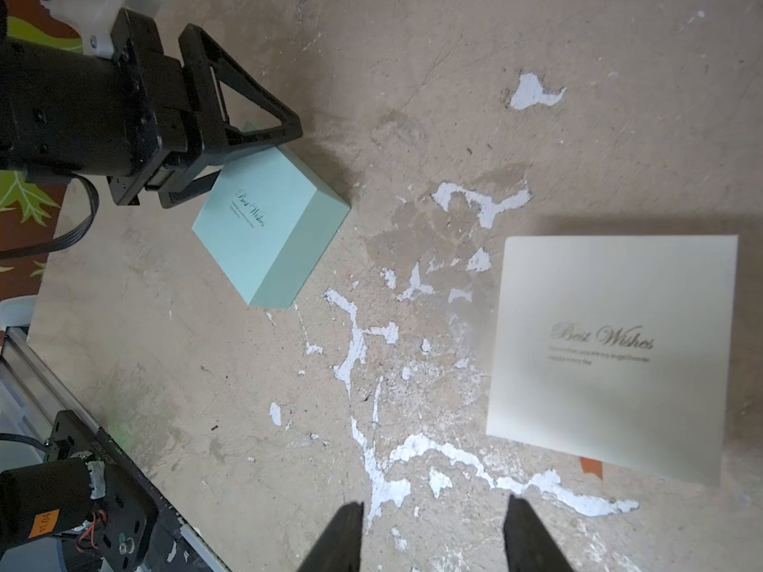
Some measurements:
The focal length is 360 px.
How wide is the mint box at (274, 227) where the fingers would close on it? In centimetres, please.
9.8 cm
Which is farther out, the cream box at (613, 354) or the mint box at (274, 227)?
the mint box
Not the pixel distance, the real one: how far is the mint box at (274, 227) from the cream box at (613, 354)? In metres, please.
0.224 m
